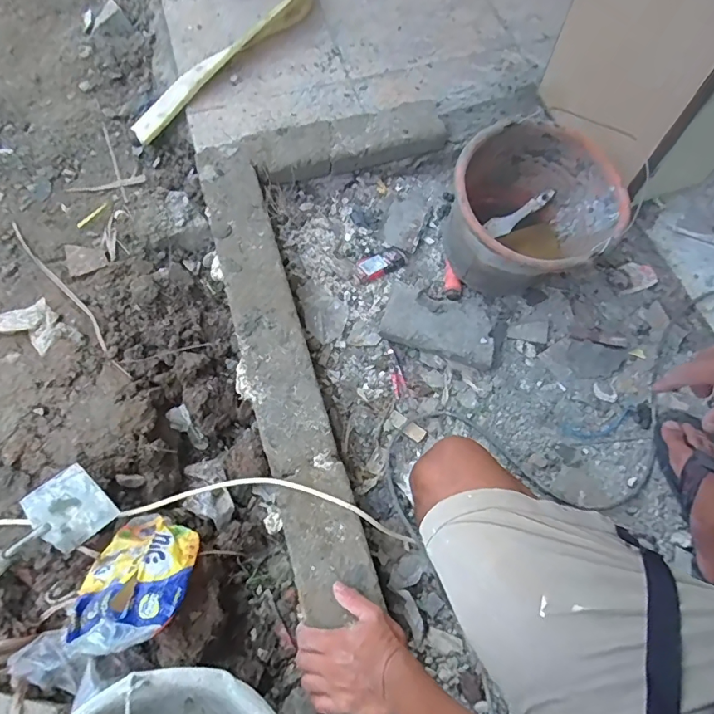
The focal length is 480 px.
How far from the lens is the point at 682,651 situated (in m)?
0.408

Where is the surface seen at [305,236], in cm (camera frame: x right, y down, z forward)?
(-9.8, -23.1, 92.7)

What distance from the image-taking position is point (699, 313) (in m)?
0.826

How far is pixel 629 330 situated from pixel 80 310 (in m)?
0.976

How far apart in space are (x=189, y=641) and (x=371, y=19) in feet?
4.230

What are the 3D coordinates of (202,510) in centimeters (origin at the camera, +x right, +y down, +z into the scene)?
(-23.6, 23.3, 73.7)

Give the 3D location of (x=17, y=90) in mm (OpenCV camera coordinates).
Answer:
(-779, -611, 1108)

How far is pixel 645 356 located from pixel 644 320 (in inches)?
2.89

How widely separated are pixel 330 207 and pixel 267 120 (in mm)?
254

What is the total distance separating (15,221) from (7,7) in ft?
2.387

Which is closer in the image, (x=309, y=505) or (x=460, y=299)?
(x=309, y=505)

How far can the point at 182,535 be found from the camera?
27.11 inches

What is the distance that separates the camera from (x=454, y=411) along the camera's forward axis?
81.7cm

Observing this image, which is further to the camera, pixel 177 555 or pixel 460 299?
pixel 460 299

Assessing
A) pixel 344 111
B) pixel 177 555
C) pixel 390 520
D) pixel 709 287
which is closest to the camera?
pixel 177 555

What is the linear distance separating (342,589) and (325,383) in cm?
33.7

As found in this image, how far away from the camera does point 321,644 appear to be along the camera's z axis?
56.0cm

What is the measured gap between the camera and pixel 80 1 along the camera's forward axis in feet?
3.951

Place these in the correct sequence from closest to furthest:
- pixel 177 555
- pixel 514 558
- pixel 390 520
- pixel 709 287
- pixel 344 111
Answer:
1. pixel 514 558
2. pixel 177 555
3. pixel 390 520
4. pixel 709 287
5. pixel 344 111

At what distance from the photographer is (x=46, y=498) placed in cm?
66.6

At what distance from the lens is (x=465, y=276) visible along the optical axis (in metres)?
0.860

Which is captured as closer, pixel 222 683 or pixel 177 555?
pixel 222 683

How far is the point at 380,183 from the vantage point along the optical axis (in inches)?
38.05
